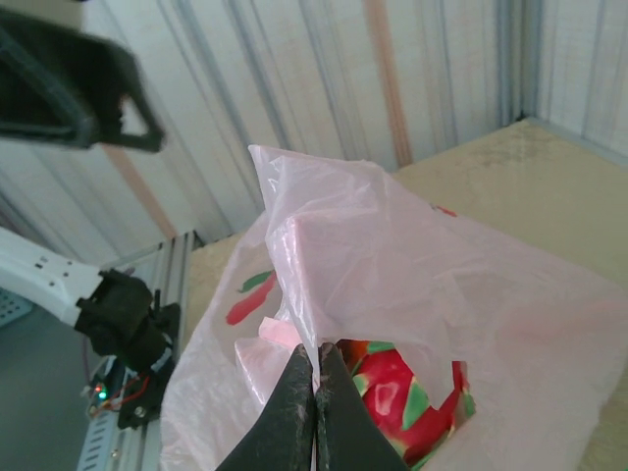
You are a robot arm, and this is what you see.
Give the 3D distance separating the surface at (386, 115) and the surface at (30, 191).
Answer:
69.5 cm.
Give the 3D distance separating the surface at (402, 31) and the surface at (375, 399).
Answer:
62.8 cm.
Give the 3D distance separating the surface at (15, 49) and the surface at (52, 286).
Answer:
31.9 cm.
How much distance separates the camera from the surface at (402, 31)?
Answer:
68.9 cm.
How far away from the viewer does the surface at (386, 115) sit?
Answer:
77.0 cm.
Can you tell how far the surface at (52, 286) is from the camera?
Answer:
43.0 cm.
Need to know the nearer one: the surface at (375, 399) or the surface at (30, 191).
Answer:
The surface at (375, 399).
